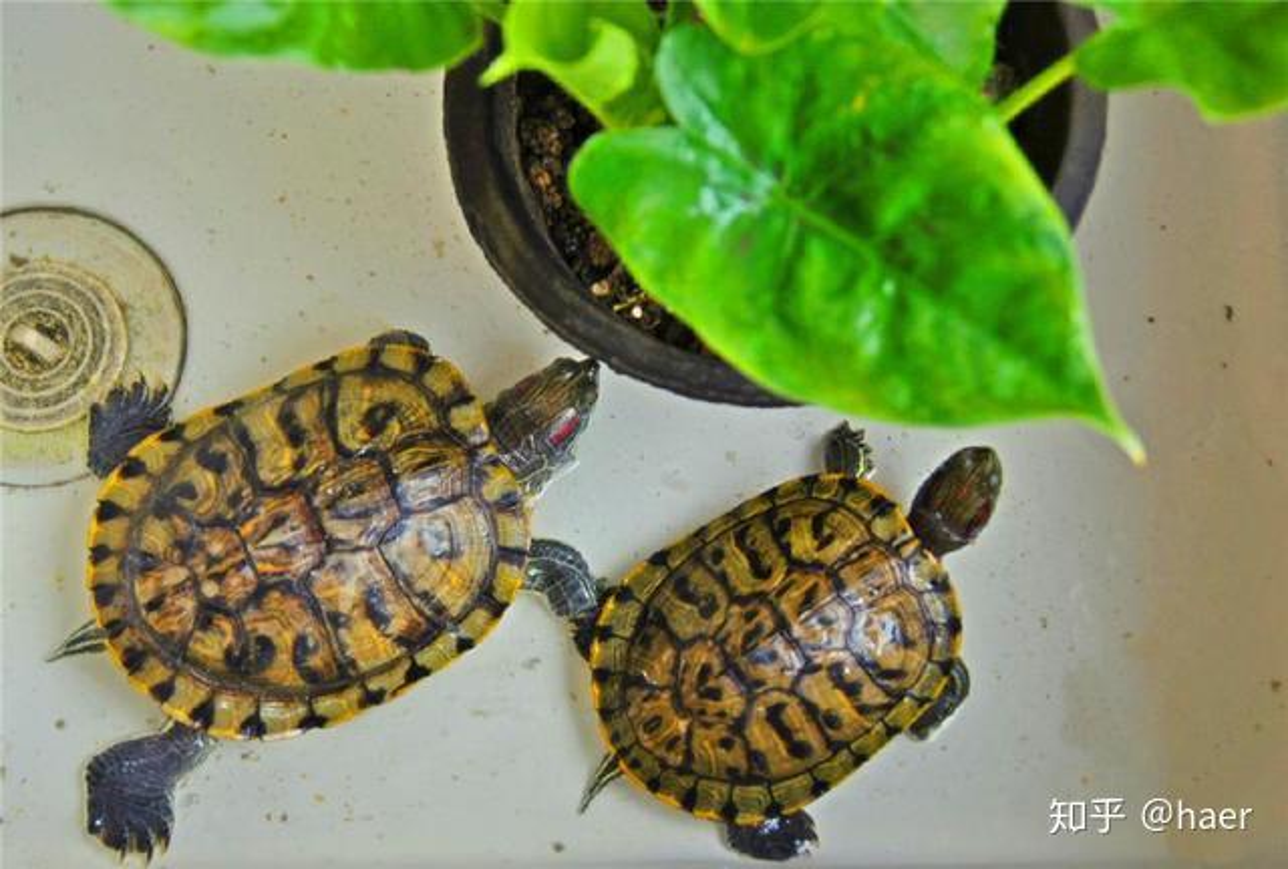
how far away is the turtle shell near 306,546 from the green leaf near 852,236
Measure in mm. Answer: ~311 mm.
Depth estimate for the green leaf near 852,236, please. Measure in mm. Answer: ~479 mm.
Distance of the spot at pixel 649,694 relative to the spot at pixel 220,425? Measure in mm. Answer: ~195 mm.
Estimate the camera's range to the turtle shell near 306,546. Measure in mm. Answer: ~719 mm.
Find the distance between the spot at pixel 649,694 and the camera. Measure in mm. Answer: ~755 mm.
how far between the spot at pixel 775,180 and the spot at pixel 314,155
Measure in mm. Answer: ~327 mm.
